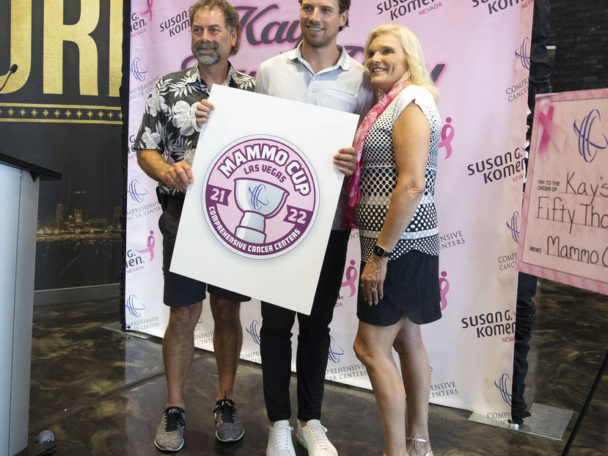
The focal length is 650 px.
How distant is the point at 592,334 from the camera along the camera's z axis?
433cm

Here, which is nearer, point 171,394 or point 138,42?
point 171,394

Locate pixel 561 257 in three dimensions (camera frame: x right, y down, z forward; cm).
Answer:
(71, 8, 178)

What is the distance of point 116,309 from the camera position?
4.47 m

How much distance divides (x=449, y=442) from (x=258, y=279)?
3.60 feet

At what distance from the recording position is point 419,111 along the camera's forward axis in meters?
1.92

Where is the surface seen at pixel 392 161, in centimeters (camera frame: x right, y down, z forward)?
(27, -20, 199)

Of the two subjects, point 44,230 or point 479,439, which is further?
point 44,230

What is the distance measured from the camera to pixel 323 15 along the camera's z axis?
2.08 m

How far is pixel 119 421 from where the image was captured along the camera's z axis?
2.67 meters

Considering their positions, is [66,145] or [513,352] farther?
[66,145]

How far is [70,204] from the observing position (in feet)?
14.8

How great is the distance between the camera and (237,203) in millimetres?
2093

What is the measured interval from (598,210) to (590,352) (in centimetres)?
255

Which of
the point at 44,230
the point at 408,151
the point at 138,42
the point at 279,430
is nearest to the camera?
the point at 408,151

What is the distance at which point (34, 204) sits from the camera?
86.4 inches

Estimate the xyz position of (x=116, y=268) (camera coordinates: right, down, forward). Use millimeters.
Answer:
(-1351, 293, 4751)

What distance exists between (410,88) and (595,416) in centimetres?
182

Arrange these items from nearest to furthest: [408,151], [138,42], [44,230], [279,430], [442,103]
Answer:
1. [408,151]
2. [279,430]
3. [442,103]
4. [138,42]
5. [44,230]

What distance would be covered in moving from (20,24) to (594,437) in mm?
4035

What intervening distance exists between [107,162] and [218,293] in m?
2.53

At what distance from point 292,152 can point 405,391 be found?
3.12 feet

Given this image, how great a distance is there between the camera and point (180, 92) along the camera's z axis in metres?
2.30
